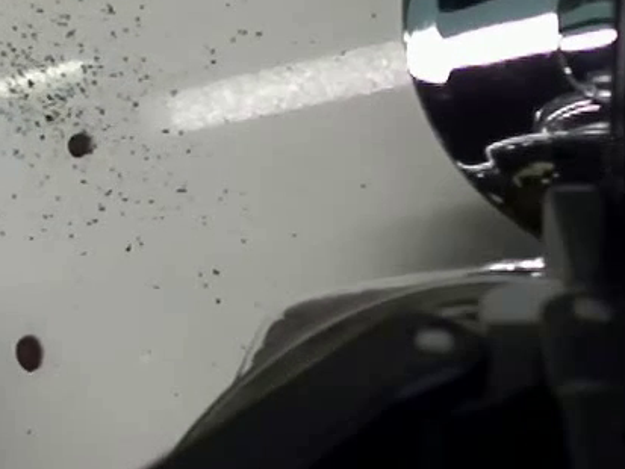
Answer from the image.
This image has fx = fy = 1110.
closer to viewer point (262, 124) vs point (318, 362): point (318, 362)
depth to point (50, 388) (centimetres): 36.9
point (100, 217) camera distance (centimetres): 34.4
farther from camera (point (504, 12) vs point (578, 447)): point (504, 12)
